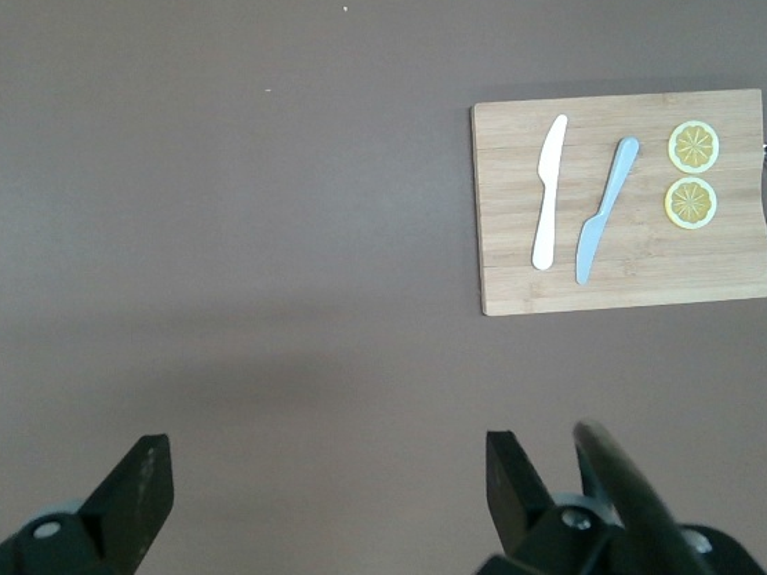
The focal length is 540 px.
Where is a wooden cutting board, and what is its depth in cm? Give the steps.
Pixel: (650, 261)
Opposite edges: (478, 210), (760, 194)
Apparent span = sqrt((760 - 478)^2 + (210 - 194)^2) = 282 px
Real span: about 32.4 cm
Distance = focal length * real span / apparent span = 540 * 32.4 / 282 = 62.0 cm
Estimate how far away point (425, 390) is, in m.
0.605
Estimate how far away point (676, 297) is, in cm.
59.9
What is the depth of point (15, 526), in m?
0.597
